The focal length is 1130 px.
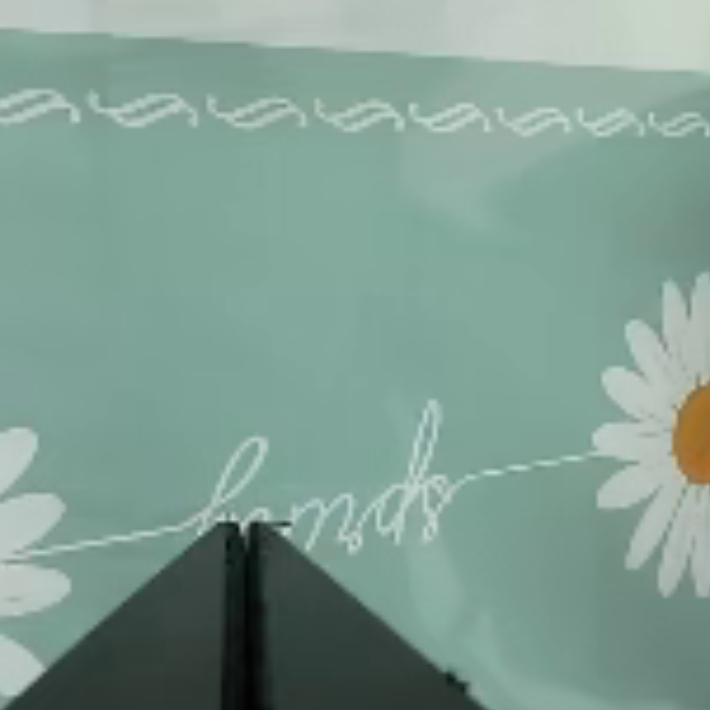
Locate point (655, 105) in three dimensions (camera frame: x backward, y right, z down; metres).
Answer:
(-0.410, 0.105, -0.088)

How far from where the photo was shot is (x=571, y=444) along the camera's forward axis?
1.282 ft

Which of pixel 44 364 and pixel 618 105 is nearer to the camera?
pixel 44 364

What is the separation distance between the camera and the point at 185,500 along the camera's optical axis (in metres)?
0.307

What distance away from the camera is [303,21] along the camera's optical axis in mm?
326

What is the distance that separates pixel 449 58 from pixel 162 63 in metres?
0.099

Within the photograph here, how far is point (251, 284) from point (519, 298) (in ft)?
0.331

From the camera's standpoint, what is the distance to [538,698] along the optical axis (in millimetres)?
386

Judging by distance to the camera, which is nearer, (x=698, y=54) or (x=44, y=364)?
(x=44, y=364)

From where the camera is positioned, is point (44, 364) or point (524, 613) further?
point (524, 613)

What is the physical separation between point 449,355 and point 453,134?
6.9 centimetres

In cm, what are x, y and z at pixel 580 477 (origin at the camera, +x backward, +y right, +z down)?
(-39.4, 7.7, 4.2)

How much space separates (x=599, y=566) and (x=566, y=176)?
0.443 feet

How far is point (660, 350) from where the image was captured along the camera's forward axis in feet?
1.365

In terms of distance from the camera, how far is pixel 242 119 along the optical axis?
0.315 meters

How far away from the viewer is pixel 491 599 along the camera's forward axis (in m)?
0.372

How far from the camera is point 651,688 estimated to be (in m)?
0.418

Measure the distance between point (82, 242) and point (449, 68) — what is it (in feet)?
0.441

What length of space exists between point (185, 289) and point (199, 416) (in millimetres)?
35

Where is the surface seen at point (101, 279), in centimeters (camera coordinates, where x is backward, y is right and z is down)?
(-29.2, -6.6, -2.0)

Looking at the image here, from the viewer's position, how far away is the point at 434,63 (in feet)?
1.161
